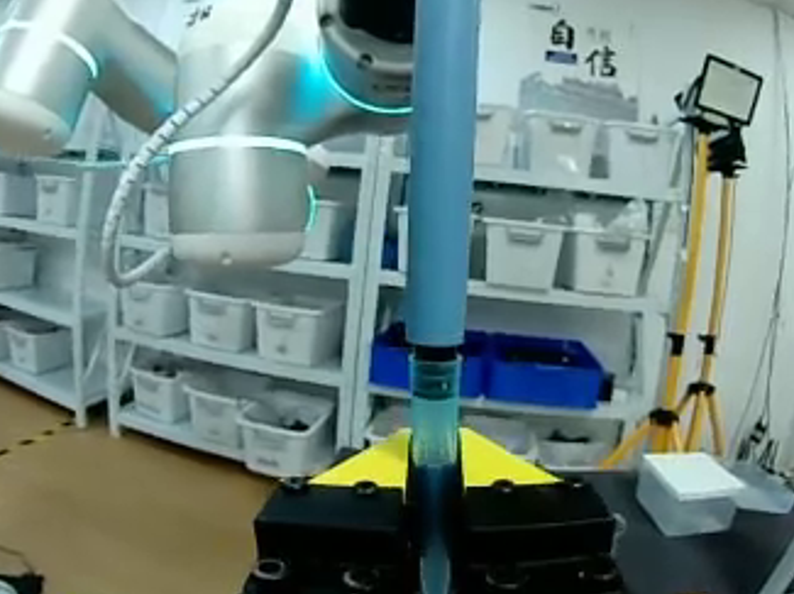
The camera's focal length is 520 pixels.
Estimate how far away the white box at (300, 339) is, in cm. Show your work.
Real span ≈ 25.0 cm
Endpoints: (300, 299), (300, 363)
Span in the image = 363 - 299 = 64 px
Distance = focal length * real span / span in the image = 520 * 25.0 / 64 = 203.1 cm
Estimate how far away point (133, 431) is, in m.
2.082
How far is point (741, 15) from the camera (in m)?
2.309
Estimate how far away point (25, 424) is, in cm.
178.8
